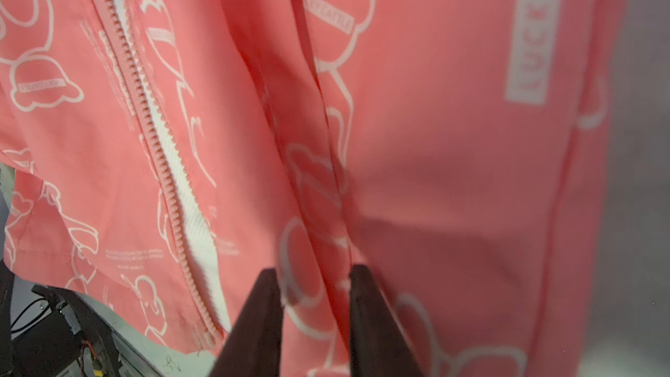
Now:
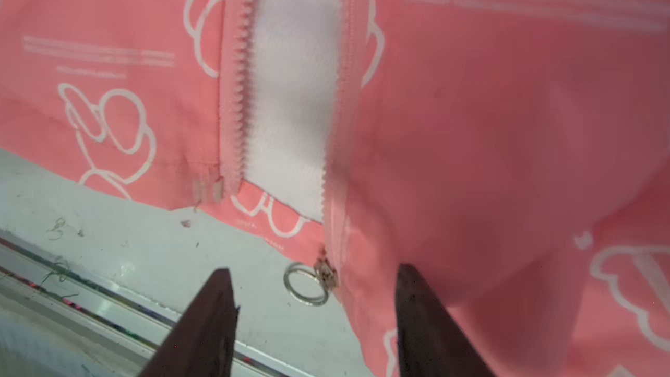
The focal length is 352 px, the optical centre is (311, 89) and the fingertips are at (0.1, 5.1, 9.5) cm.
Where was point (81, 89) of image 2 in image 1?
[127, 277]
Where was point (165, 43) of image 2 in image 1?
[155, 244]
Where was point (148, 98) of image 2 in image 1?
[155, 279]
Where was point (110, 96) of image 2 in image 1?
[138, 280]
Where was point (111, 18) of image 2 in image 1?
[132, 235]
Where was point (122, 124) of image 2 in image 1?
[148, 296]
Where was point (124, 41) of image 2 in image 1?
[139, 246]
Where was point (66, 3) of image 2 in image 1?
[117, 229]
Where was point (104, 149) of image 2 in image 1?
[150, 311]
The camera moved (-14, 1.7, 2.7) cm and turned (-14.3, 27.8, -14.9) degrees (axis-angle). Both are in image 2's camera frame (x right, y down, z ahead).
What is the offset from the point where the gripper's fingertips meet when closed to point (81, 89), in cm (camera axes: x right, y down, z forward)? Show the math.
Match in image 1: (127, 277)
Lens distortion: small
Corrected for the turn = (127, 277) rotated by (14.3, -27.8, 14.9) degrees = (-213, 144)
Disparity in x = -213 − 81 = -294 px
Pixels from centre = -213 − 311 = -524 px
Depth = (focal length × move right − pixels from centre × move ahead) ÷ disparity = (352 × (-14) − (-524) × 2.7) ÷ (-294) = (-4928 − (-1414.8)) ÷ (-294) = -3513.2 ÷ (-294) = 11.9 cm
Right of the camera = (x − centre x) × depth ÷ focal length = (81 − 311) × 11.9 ÷ 352 = -7.8 cm
Down from the camera = (y − centre y) × depth ÷ focal length = (89 − 89) × 11.9 ÷ 352 = 0.0 cm
From the fingertips = (right, down, depth) − fingertips = (-7.8, 0.0, 11.9) − (0.1, 5.1, 9.5) = (-7.9, -5.1, 2.4) cm
Would the fingertips close on that exact spot? no
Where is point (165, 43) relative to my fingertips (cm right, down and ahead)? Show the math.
Match in image 1: (155, 244)
Lens distortion: small
Corrected for the turn = (155, 244) rotated by (14.3, -27.8, 14.9) degrees = (-149, 106)
Disparity in x = -149 − 165 = -314 px
Pixels from centre = -149 − 311 = -460 px
Depth = (focal length × move right − pixels from centre × move ahead) ÷ disparity = (352 × (-14) − (-460) × 2.7) ÷ (-314) = (-4928 − (-1242)) ÷ (-314) = -3686 ÷ (-314) = 11.7 cm
Right of the camera = (x − centre x) × depth ÷ focal length = (165 − 311) × 11.7 ÷ 352 = -4.9 cm
Down from the camera = (y − centre y) × depth ÷ focal length = (43 − 89) × 11.7 ÷ 352 = -1.5 cm
From the fingertips = (right, down, depth) − fingertips = (-4.9, -1.5, 11.7) − (0.1, 5.1, 9.5) = (-5.0, -6.6, 2.2) cm
Would the fingertips close on that exact spot? no
